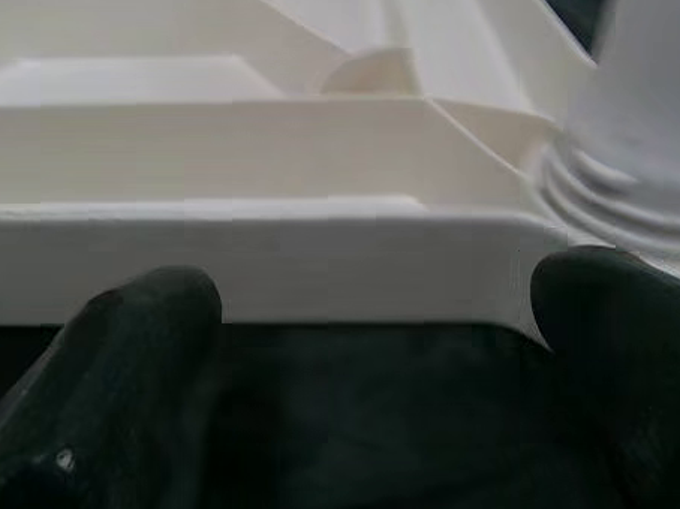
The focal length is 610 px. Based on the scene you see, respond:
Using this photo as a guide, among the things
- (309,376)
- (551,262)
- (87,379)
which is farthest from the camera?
(309,376)

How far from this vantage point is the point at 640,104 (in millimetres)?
104

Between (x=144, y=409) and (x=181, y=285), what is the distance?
2.2 centimetres

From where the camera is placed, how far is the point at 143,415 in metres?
0.07

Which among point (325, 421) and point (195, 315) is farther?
point (325, 421)

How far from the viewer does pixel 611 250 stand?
3.52 inches

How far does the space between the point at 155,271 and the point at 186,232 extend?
0.03 metres

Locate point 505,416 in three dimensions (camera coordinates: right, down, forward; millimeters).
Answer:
(33, 32, 123)

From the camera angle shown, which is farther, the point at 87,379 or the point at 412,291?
the point at 412,291

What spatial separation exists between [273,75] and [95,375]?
171 mm

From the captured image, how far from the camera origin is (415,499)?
0.11 metres

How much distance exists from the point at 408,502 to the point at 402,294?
0.138ft

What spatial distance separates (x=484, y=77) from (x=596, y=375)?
0.14m

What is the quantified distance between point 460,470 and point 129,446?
71 mm

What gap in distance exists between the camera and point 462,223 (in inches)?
4.61

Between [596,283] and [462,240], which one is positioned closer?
[596,283]

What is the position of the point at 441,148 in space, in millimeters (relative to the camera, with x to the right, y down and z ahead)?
(24, -26, 148)

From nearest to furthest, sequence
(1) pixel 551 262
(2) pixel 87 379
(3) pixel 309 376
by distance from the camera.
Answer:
(2) pixel 87 379 → (1) pixel 551 262 → (3) pixel 309 376

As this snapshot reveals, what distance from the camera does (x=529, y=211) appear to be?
0.413ft

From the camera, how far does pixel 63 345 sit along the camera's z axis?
0.07 meters

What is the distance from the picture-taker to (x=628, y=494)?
7.7cm

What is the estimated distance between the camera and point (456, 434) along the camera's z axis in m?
0.12

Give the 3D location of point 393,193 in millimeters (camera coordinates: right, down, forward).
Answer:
(14, -16, 158)
